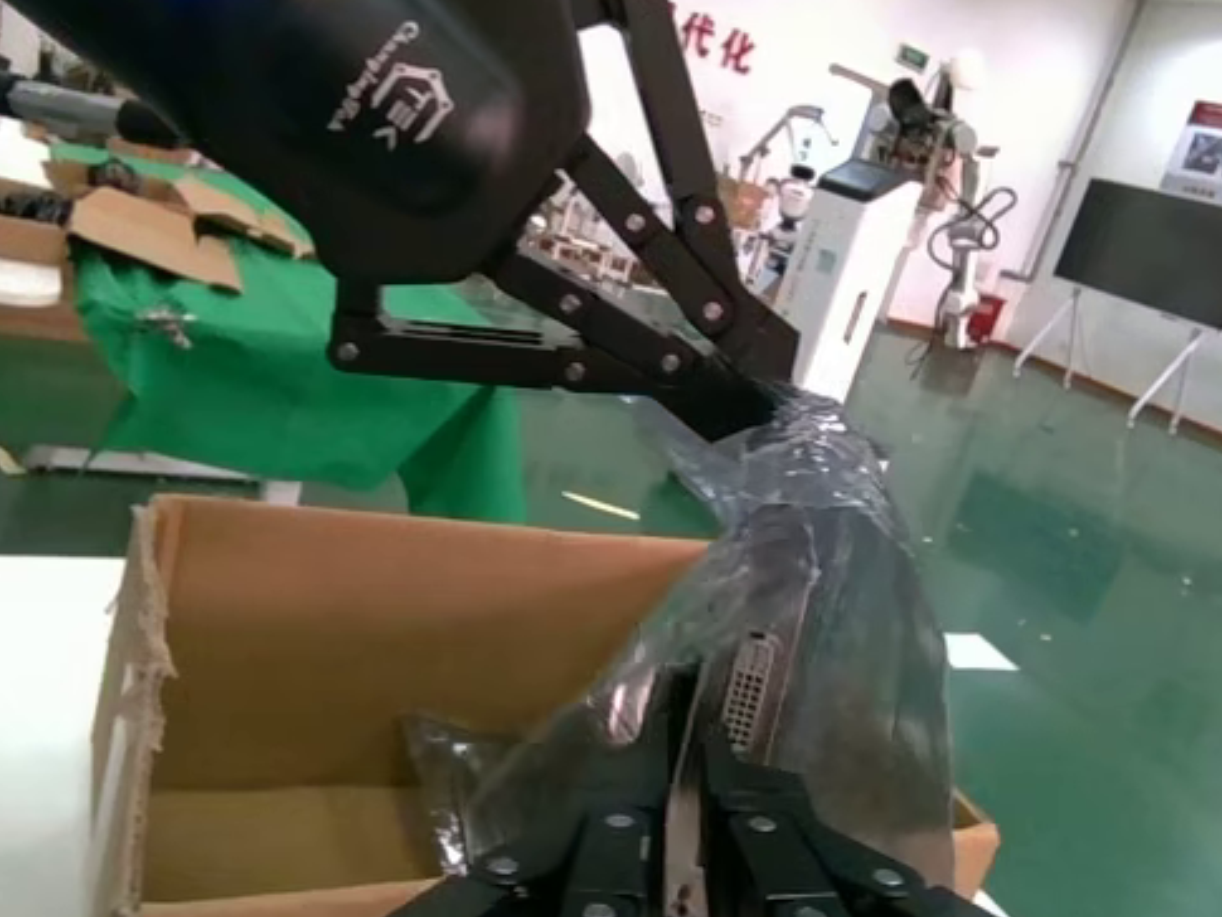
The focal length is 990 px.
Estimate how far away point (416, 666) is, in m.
0.525
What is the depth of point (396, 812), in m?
0.528
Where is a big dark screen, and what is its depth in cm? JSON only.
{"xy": [1160, 250], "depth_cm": 615.0}
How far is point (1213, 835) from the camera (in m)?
2.178
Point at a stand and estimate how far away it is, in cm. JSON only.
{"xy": [893, 202], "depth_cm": 302.4}
